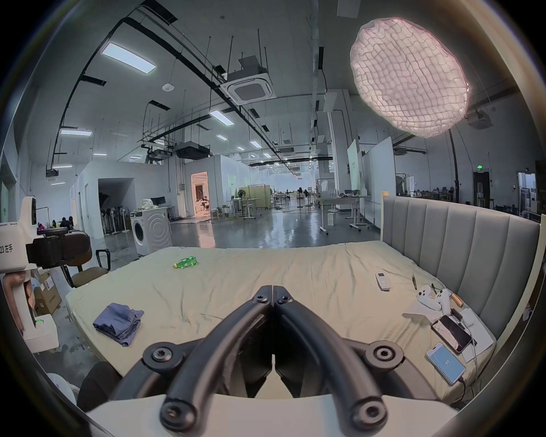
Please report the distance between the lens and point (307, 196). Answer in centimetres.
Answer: 727.3
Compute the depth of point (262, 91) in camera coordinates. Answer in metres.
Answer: 2.913
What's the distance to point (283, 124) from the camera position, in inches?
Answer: 297.0
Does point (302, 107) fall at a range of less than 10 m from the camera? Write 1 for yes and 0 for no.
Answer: 1
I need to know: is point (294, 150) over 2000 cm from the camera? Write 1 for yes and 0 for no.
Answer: 0
